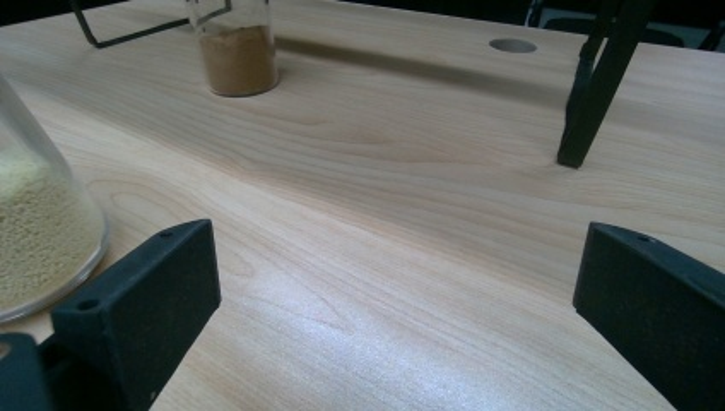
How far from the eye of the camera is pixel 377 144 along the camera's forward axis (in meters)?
0.197

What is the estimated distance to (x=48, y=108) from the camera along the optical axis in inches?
8.66

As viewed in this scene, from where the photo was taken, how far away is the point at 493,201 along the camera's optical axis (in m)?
0.163

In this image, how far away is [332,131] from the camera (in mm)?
208

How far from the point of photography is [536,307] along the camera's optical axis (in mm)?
120

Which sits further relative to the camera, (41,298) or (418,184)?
(418,184)

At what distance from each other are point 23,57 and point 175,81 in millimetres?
139

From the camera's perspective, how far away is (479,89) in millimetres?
258

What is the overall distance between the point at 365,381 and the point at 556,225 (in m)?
0.102

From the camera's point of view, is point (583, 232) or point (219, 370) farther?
point (583, 232)

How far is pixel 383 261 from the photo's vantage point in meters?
0.134

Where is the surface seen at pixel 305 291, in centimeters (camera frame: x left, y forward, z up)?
(1.9, 12.3, -2.8)

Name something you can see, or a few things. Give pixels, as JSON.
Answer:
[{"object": "beaker", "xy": [238, 55]}]

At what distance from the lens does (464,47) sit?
0.331m

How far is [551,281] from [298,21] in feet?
1.189

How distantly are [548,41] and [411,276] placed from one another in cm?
33.2

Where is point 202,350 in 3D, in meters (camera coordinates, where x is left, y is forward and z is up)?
(0.045, 0.106, -0.041)
